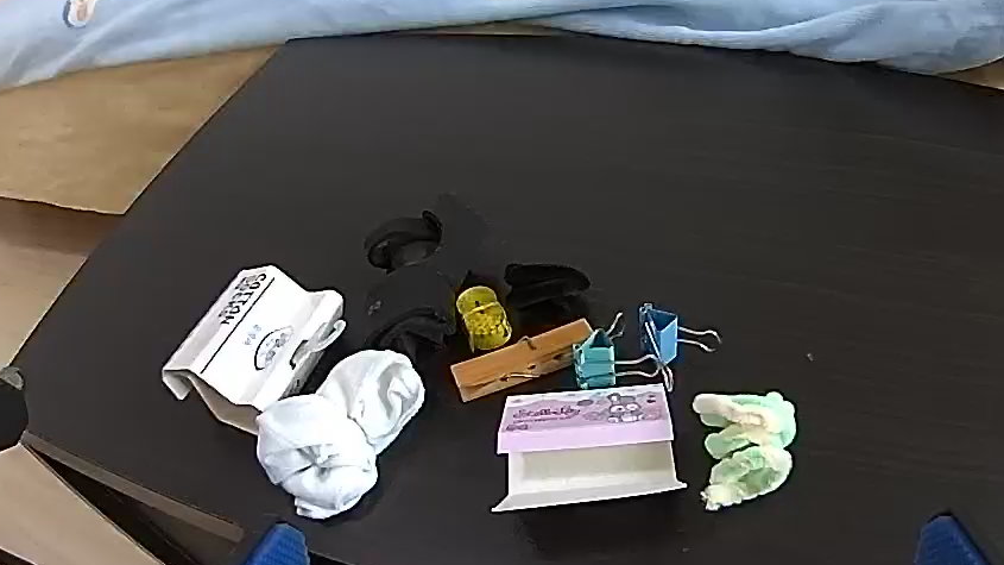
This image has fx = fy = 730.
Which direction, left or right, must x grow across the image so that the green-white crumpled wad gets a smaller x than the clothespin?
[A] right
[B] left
[B] left
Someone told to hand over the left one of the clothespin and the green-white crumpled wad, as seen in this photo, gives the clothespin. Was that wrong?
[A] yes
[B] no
[B] no
